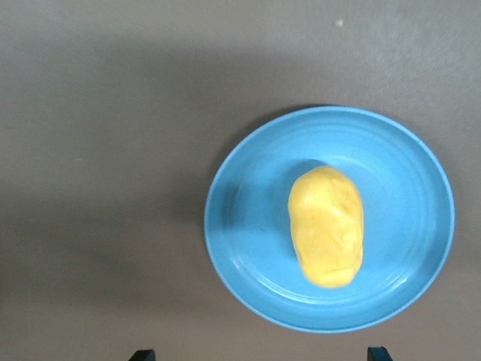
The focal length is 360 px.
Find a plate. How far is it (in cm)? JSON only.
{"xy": [399, 178], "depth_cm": 28.2}
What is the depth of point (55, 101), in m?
0.280
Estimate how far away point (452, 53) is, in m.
0.252
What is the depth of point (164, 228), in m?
0.320
